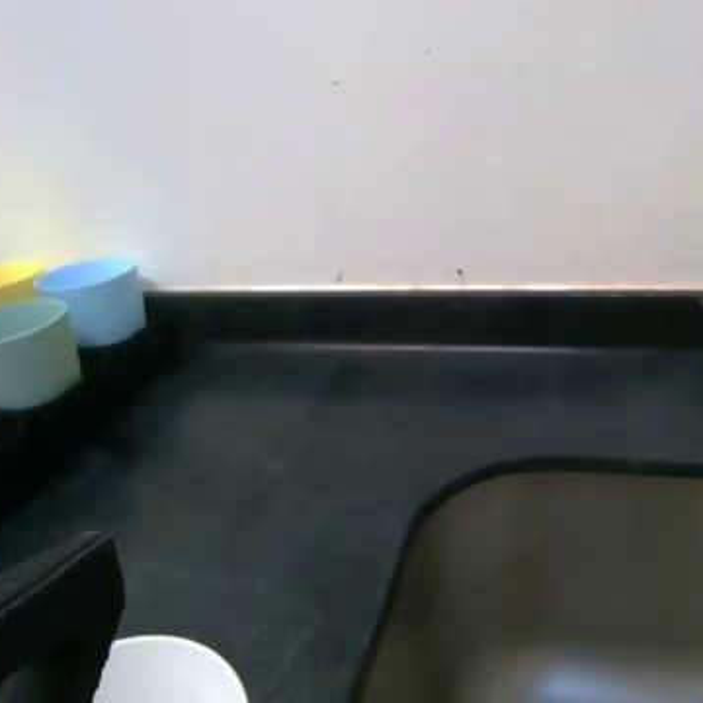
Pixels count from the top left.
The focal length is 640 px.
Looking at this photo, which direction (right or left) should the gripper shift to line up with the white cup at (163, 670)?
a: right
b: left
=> b
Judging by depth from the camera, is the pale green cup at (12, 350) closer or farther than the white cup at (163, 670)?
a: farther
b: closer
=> a
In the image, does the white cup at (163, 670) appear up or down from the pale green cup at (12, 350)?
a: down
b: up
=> a
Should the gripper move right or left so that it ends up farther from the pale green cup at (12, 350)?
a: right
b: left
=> a
